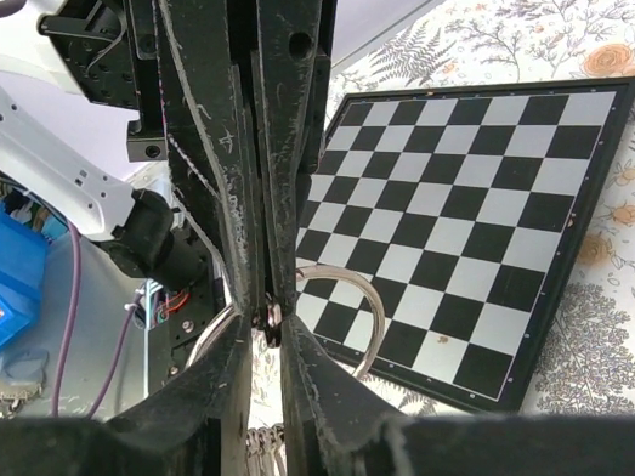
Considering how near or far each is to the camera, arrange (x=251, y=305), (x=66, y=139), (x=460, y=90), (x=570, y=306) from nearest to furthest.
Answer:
(x=251, y=305)
(x=570, y=306)
(x=460, y=90)
(x=66, y=139)

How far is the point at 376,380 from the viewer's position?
1.522ft

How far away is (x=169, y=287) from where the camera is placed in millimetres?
642

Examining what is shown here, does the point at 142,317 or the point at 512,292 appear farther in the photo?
the point at 142,317

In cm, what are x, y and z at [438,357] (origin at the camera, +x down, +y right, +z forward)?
(9.5, 9.5, 42.4)

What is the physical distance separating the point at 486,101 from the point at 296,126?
436 millimetres

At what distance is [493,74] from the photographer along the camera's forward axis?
0.589m

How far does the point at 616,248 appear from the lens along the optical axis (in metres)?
0.422

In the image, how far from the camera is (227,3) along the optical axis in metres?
0.155

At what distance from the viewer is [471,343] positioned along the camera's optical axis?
0.418 m

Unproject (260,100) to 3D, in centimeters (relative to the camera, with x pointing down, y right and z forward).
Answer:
(-4.1, -1.7, 15.7)

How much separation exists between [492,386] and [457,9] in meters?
0.490

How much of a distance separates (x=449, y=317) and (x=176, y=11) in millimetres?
350

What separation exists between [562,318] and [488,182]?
5.45 inches

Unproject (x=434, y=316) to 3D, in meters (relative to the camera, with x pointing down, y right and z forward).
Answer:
(0.066, 0.096, 0.446)

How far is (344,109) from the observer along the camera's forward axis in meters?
0.661

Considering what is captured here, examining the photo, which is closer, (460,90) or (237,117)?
(237,117)

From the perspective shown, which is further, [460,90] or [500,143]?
[460,90]

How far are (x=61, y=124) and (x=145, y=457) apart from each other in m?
0.888

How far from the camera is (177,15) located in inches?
5.89

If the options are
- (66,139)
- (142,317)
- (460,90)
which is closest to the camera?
(460,90)

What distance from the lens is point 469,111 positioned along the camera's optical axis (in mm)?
550

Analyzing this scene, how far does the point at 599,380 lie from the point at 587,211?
0.130m
